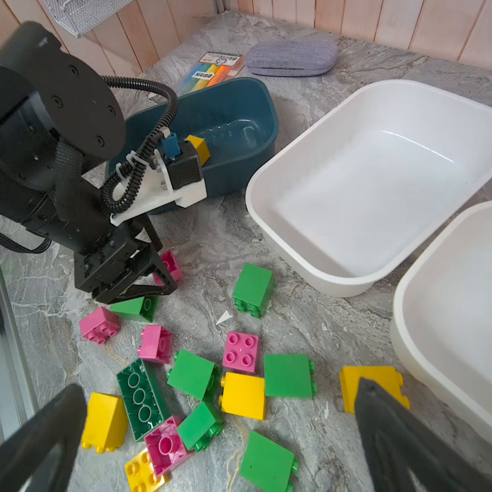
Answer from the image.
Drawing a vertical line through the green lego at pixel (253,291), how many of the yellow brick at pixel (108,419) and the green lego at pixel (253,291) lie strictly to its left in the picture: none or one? one
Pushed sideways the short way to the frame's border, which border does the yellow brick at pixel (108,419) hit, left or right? left
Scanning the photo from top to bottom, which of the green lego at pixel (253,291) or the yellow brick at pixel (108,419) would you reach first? the green lego
